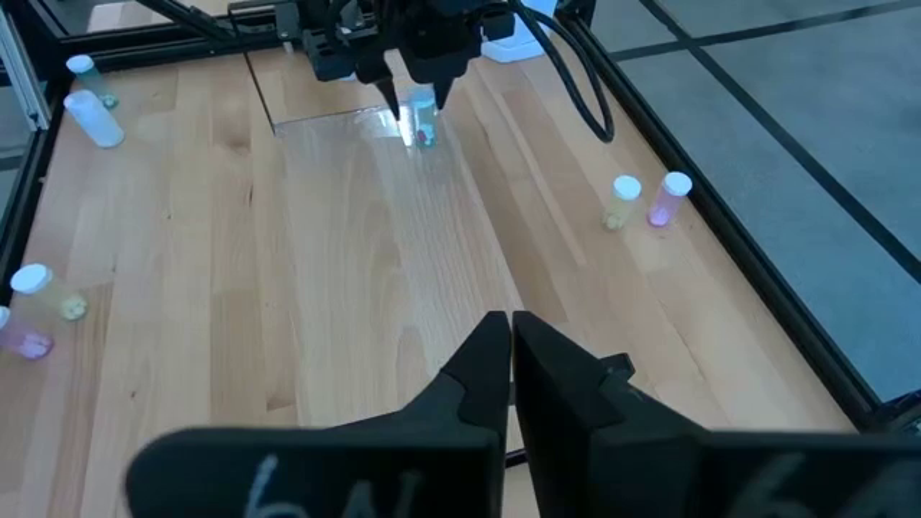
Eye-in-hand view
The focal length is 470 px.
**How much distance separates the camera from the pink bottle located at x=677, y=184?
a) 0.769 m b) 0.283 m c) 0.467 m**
c)

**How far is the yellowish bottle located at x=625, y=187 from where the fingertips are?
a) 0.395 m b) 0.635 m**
a)

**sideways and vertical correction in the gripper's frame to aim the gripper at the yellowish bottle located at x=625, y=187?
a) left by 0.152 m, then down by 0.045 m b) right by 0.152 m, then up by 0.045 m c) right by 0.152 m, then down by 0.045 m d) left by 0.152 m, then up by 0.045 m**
c)

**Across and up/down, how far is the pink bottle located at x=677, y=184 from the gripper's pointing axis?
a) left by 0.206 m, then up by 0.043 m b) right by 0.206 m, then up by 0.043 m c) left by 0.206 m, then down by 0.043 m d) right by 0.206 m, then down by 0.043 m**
d)

